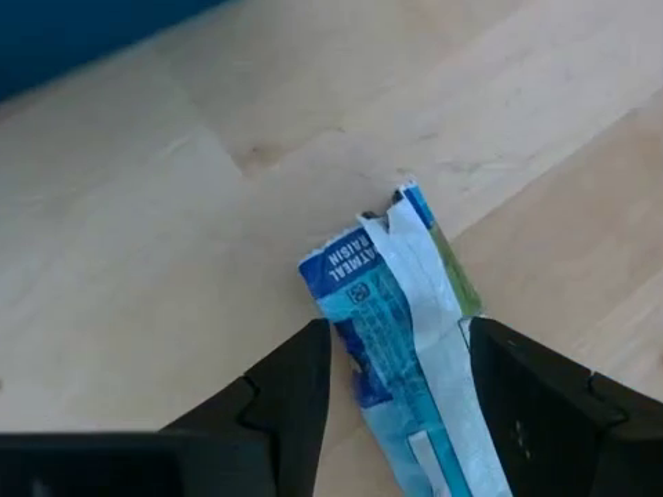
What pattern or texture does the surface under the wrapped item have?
Light wood grain
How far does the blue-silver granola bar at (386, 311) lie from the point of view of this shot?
11 centimetres
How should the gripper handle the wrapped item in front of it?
Grip gently to avoid crushing it
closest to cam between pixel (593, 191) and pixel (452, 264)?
pixel (452, 264)
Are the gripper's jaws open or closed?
The gripper's jaws are open.
